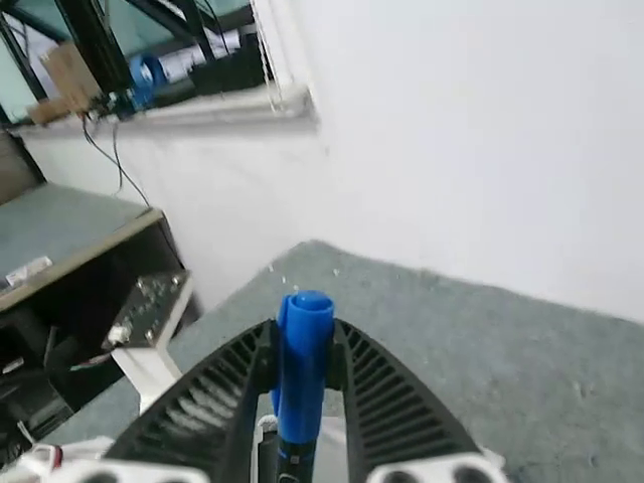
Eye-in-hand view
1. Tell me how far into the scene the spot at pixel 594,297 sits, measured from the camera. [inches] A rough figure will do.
22 inches
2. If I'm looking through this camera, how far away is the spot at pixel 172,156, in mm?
1077 millimetres
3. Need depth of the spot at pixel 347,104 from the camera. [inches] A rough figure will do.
24 inches
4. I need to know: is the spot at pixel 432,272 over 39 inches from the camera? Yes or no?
No
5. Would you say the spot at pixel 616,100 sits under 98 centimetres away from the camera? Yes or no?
Yes
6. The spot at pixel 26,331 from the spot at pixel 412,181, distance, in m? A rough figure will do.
1.38 metres
